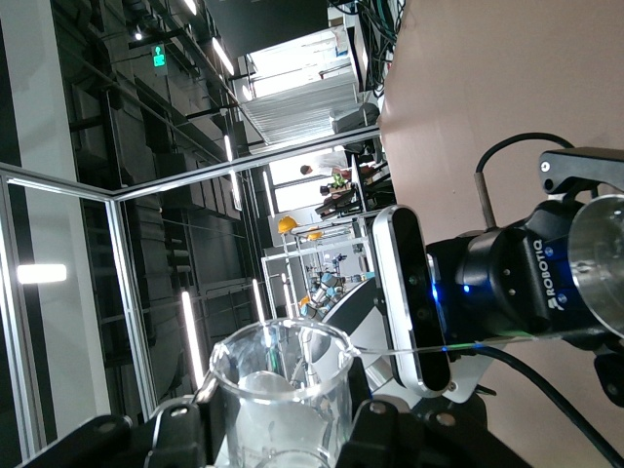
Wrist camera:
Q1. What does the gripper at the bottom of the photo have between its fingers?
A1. It has a clear, see-through cup between its black fingers.

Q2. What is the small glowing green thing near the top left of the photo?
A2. It is a lit green sign with a white figure on it, which looks like an exit sign.

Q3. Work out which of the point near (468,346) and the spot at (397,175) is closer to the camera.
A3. point near (468,346)

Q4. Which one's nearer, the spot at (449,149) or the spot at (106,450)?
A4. spot at (106,450)

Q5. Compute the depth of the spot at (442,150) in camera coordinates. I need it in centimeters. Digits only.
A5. 72.8

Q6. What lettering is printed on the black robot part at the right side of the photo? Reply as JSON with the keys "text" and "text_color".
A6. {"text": "AGROBOTIX", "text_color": "white"}

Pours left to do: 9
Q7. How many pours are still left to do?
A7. 9 pours

